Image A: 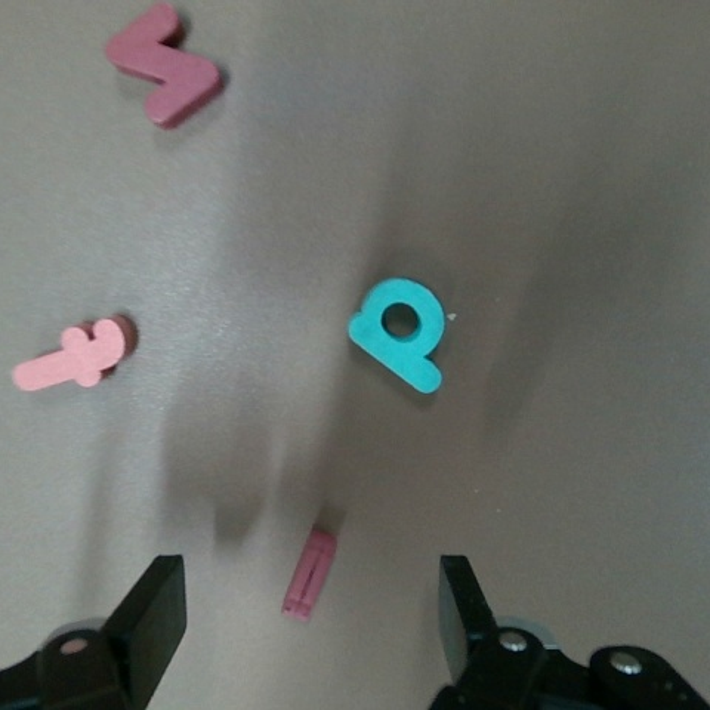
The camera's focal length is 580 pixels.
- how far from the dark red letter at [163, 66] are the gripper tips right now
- 5.8 inches
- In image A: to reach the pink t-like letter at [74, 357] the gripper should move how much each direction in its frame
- left by 2.6 inches, up by 2.5 inches and forward by 0.1 inches
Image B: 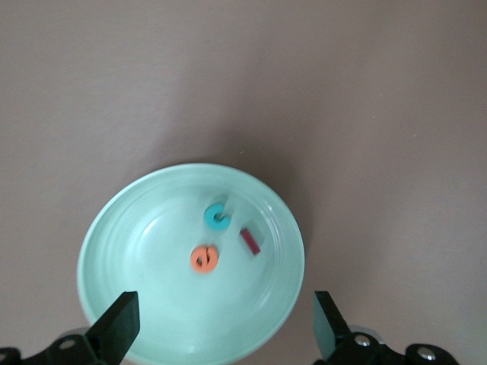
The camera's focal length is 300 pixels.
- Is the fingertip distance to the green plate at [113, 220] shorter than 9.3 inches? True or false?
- true
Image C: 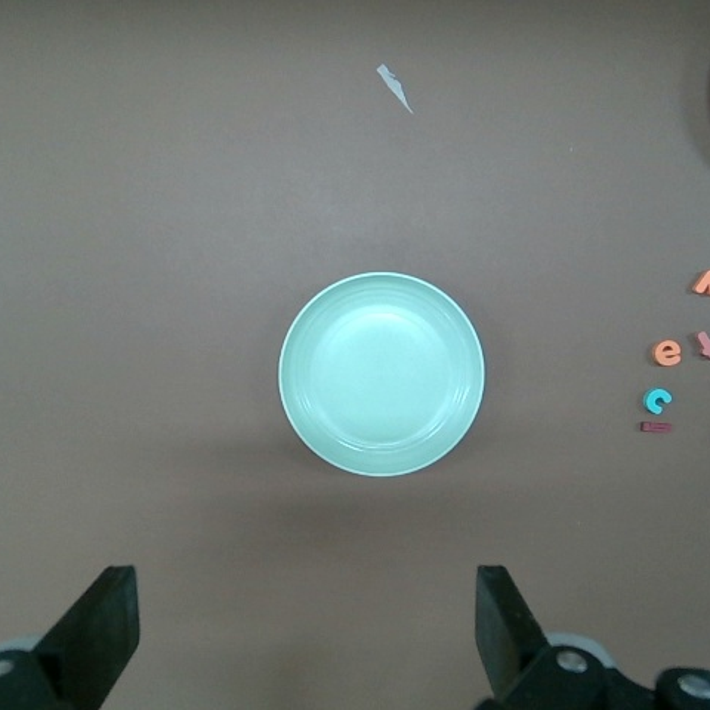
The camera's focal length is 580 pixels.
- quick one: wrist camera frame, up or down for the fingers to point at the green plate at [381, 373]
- up
